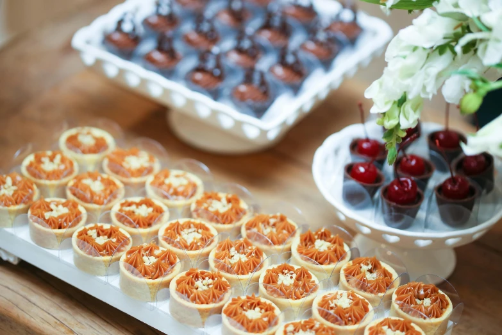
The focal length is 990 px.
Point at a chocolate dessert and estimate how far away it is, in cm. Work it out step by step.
Position in the image: (208, 73)
Edges: (207, 92), (209, 51)
Span in the image = sqrt((209 - 207)^2 + (92 - 51)^2) = 41 px
True span: about 4.0 cm
Distance from the camera = focal length * true span / span in the image = 990 * 4.0 / 41 = 96.6 cm
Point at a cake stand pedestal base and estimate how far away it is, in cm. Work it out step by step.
Position in the image: (210, 136)
Edges: (168, 122), (270, 145)
Span in the image = sqrt((270 - 168)^2 + (145 - 122)^2) = 105 px
True span: about 10.2 cm
Distance from the camera = focal length * true span / span in the image = 990 * 10.2 / 105 = 96.2 cm
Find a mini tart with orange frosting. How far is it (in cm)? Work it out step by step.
Position in the image: (305, 328)
Edges: (277, 329), (337, 332)
Span in the image = sqrt((337 - 277)^2 + (332 - 329)^2) = 60 px
True span: about 4.3 cm
Distance from the camera = focal length * true span / span in the image = 990 * 4.3 / 60 = 71.0 cm
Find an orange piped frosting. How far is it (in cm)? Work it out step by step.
Position in the image: (393, 327)
Edges: (370, 327), (419, 332)
Span in the image = sqrt((419 - 370)^2 + (332 - 327)^2) = 49 px
True span: about 3.6 cm
Distance from the camera = focal length * true span / span in the image = 990 * 3.6 / 49 = 72.7 cm
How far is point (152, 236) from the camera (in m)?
0.81
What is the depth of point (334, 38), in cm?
101.2
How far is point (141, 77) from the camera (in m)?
0.93
